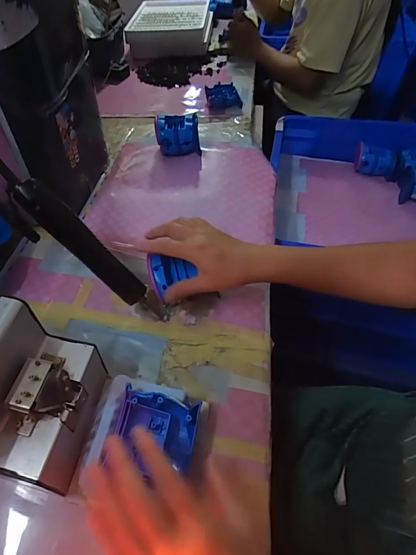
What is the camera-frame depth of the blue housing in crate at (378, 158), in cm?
82.4
